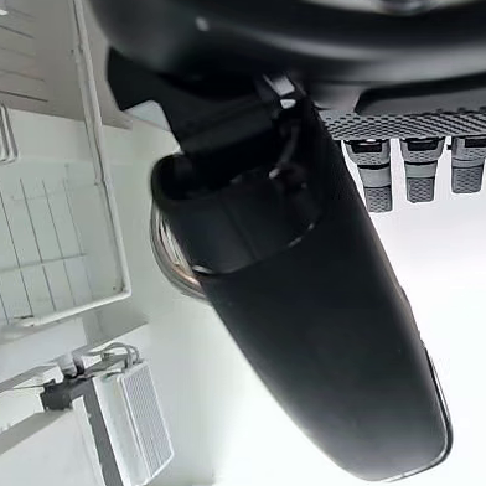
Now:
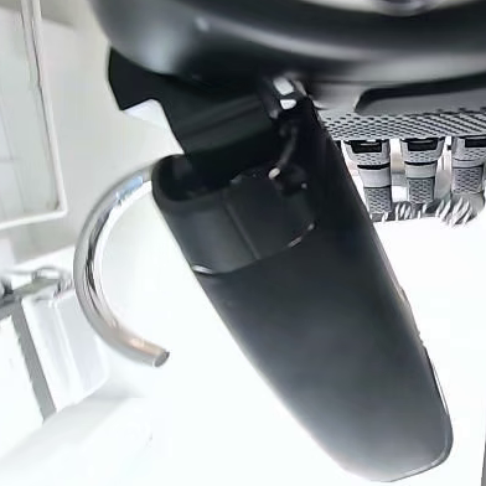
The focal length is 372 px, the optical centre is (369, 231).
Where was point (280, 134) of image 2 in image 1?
on the gripper
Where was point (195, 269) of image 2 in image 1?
on the gripper
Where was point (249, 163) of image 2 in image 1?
on the gripper
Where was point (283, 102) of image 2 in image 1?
on the gripper
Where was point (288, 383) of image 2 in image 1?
on the gripper
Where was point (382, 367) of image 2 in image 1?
on the gripper
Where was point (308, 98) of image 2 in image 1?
on the gripper
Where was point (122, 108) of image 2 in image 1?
on the gripper
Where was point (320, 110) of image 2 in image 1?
on the gripper
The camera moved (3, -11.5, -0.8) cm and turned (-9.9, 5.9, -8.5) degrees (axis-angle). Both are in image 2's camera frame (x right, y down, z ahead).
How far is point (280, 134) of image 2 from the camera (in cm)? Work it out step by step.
Same point in image 1: it moves with the camera, so can't triangulate
Depth ≈ 5.4 cm
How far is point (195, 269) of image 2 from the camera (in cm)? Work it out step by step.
Same point in image 1: it moves with the camera, so can't triangulate
Depth ≈ 5.8 cm
